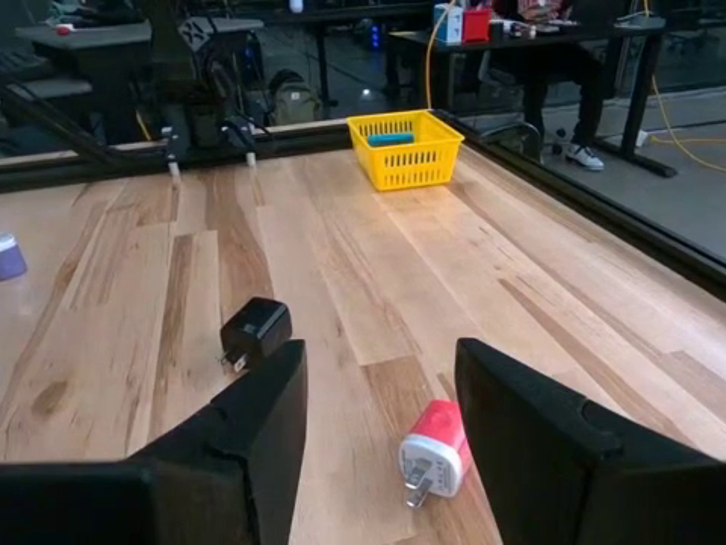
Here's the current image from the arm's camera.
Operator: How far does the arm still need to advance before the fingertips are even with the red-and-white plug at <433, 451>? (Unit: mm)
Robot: 83
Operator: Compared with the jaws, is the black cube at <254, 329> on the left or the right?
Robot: left
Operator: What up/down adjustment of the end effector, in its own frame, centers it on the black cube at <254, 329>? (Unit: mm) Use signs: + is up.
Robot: -87
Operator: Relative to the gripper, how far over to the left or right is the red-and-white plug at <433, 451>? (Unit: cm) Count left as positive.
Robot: -3
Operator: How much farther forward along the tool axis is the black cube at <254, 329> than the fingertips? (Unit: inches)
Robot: 7
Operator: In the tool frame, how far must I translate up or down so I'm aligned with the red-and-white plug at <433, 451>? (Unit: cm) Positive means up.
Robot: -10
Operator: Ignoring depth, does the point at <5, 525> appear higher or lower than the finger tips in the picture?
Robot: lower
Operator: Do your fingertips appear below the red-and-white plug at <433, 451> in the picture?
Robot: no
